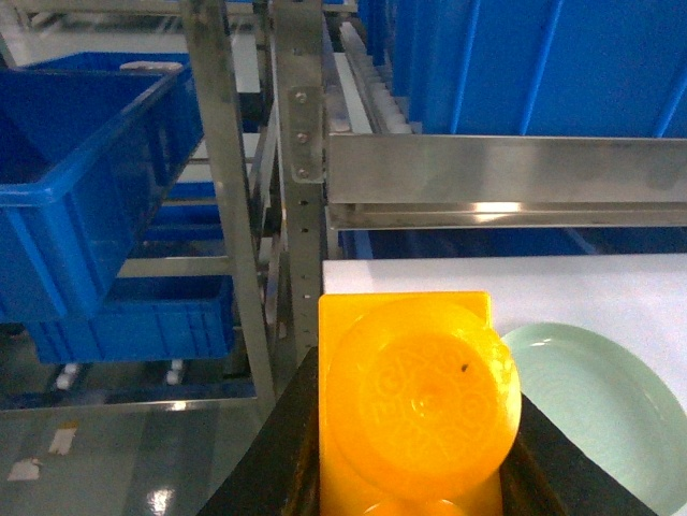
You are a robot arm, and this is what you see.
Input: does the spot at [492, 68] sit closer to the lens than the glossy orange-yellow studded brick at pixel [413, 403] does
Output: no
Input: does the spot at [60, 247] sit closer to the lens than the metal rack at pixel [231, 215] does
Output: yes
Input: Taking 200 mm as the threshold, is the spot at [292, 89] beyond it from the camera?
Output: yes
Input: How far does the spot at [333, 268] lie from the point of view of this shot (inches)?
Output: ~21.0 in
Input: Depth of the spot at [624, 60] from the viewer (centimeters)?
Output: ~35.3 cm
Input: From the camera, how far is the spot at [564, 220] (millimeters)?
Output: ~449 mm
